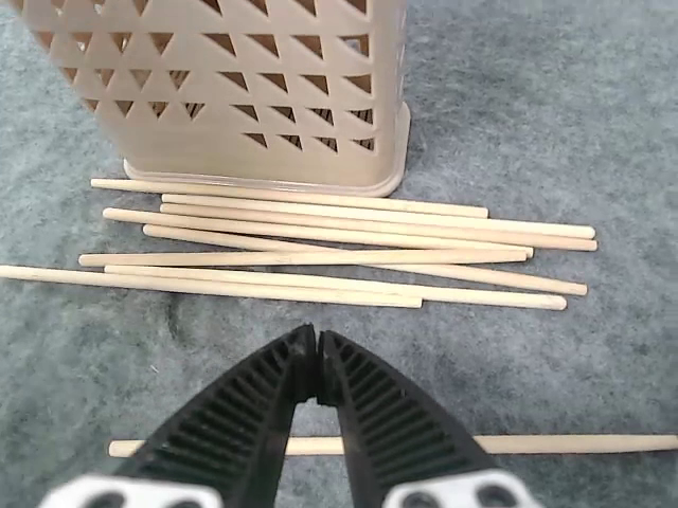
Is the spot at (248, 86) farther from the camera than the spot at (200, 139), or is it the other way around?
=> spot at (200, 139)
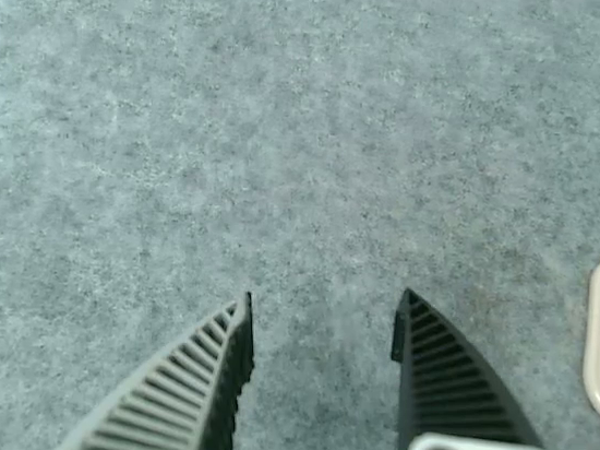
Is the spot at (537, 280) farther from the camera than the spot at (100, 428), or is it the other way around?
=> spot at (537, 280)
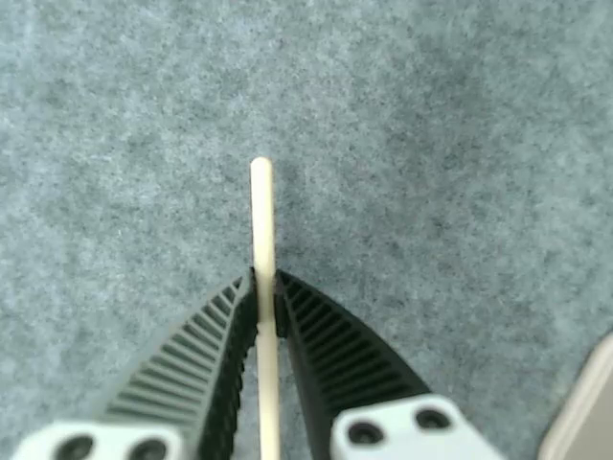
Is the spot at (431, 316) farther from the camera than the spot at (103, 412), or is it the other way around?
=> spot at (431, 316)
